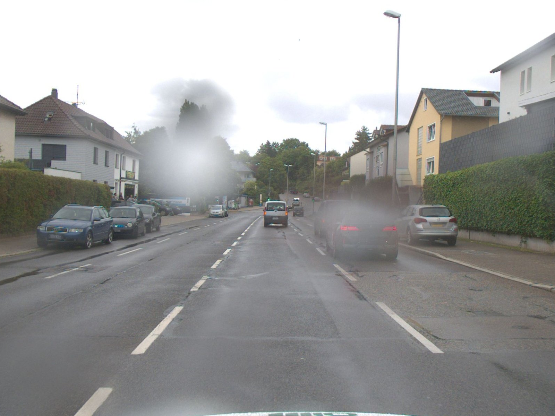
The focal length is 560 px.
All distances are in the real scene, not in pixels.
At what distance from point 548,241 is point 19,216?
63.3ft

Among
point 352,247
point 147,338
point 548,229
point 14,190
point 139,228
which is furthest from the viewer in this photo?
point 139,228

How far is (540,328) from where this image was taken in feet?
23.5

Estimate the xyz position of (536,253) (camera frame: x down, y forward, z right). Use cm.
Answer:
(134, 1729, 804)

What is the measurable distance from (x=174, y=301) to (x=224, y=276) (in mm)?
3184

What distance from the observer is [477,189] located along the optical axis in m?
23.2

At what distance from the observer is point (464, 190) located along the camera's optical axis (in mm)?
24912

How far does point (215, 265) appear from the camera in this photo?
14510mm

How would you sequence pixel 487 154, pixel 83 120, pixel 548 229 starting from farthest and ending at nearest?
1. pixel 83 120
2. pixel 487 154
3. pixel 548 229

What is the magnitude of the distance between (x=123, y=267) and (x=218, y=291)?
4.80 m

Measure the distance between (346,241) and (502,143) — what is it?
10.8 meters

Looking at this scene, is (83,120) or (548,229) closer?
(548,229)

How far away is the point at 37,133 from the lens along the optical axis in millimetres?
47796

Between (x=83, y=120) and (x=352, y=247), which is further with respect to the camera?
(x=83, y=120)

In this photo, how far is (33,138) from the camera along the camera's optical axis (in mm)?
48134

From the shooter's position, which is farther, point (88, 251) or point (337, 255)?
point (88, 251)

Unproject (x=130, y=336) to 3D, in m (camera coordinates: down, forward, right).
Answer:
(1.46, 6.72, -1.75)

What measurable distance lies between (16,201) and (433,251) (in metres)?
15.6

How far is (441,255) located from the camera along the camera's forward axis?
17.0 m

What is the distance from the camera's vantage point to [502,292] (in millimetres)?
10274

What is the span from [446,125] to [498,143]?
78.6 ft

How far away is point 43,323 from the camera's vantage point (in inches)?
286

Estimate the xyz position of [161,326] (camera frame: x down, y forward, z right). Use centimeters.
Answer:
(143, 713, -147)
